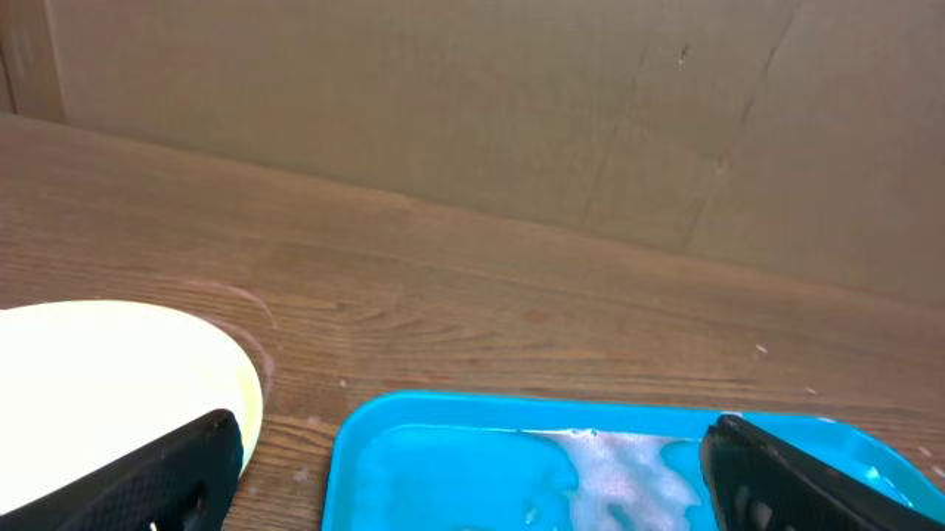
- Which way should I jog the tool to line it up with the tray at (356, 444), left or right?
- Left.
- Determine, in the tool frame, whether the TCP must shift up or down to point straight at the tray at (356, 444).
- Down.
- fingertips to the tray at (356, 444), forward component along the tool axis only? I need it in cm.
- Around 12.9cm.
